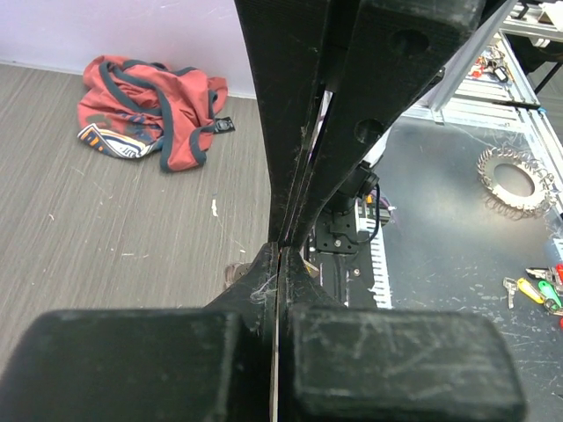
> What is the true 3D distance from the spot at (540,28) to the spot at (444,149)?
about 69.0 centimetres
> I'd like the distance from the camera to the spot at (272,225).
about 14.3 centimetres
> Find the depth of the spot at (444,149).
about 72.0 centimetres
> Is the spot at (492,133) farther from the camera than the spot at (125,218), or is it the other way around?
the spot at (492,133)
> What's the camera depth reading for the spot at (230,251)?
about 53.6 centimetres
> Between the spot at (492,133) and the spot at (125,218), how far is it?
about 78.0 centimetres
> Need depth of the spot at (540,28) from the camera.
about 103.4 centimetres
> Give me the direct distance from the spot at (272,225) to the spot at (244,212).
about 43.8 centimetres
